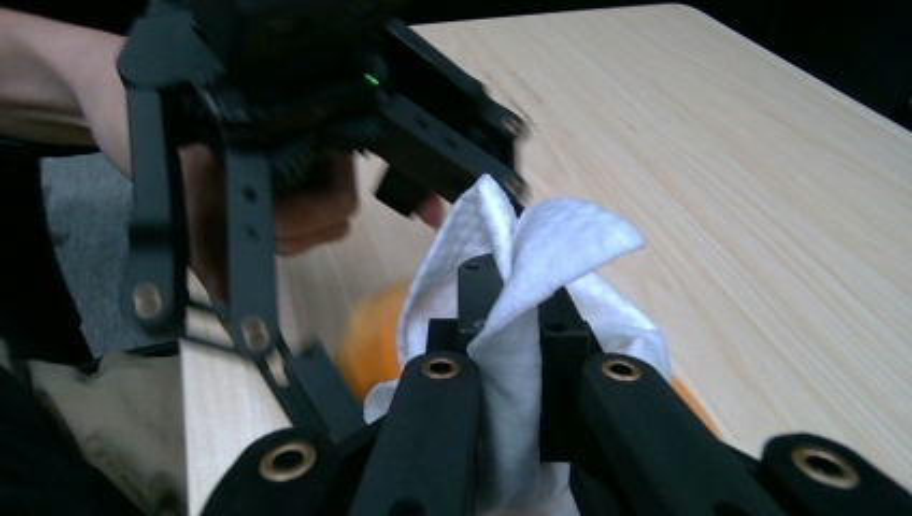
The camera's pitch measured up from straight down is 42 degrees.
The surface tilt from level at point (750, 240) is 0 degrees.
